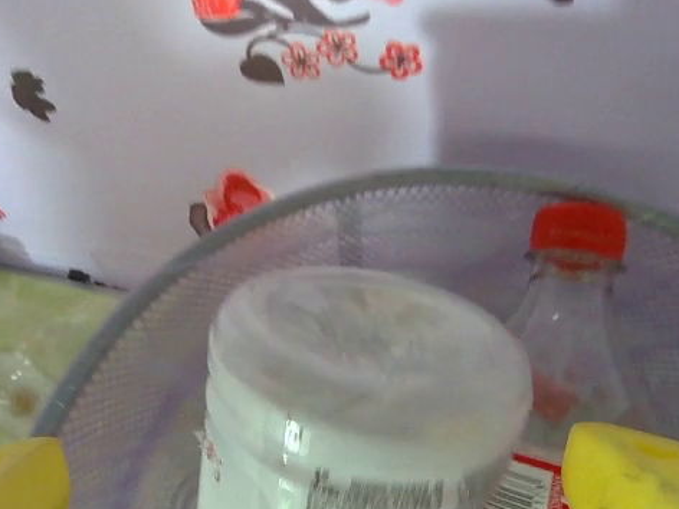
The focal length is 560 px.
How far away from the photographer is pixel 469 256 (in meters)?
0.247

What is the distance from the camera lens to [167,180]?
398mm

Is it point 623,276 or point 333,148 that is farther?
point 333,148

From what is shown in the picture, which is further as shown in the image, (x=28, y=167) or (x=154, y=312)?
(x=28, y=167)

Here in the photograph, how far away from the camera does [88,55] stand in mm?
324

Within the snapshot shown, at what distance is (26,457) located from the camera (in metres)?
0.080

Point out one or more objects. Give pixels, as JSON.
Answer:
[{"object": "white-label bottle", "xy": [357, 439]}]

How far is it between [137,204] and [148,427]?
274 mm

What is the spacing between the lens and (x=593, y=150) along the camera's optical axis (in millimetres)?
297

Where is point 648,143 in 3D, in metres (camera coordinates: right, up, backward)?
(0.153, 0.056, -0.286)

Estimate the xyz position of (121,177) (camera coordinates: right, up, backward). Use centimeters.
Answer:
(-16.3, 5.8, -40.8)

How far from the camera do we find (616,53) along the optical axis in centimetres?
25.4

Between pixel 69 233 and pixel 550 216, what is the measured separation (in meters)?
0.430

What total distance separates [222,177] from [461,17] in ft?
0.634

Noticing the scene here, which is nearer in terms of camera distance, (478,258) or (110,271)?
(478,258)

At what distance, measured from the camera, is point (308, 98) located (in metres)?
0.312

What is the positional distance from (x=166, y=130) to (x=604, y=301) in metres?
0.279

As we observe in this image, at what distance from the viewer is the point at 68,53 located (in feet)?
1.073
